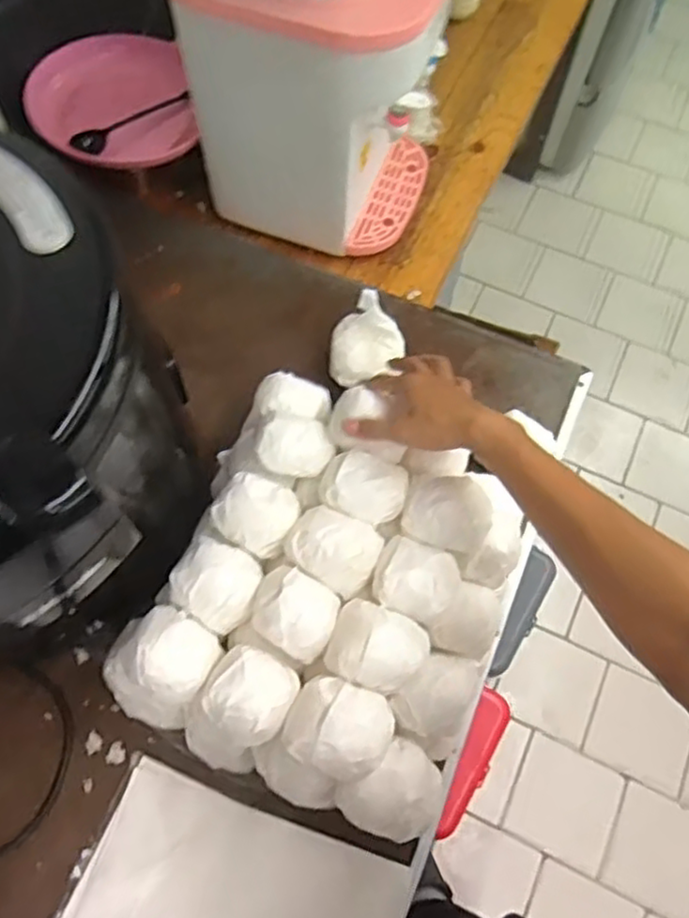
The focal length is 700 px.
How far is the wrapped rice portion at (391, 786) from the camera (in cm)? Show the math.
Edges: (353, 826), (430, 760)
True span ~ 9.2 cm
Apparent span = sqrt((430 - 353)**2 + (826 - 760)**2) = 101 px
Depth = focal length * true span / apparent span = 700 * 9.2 / 101 = 63.8 cm
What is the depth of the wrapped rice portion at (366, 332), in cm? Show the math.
Edges: (364, 288), (364, 381)
True span ~ 11.0 cm
Apparent span = 381 - 288 = 93 px
Depth = focal length * true span / apparent span = 700 * 11.0 / 93 = 82.8 cm
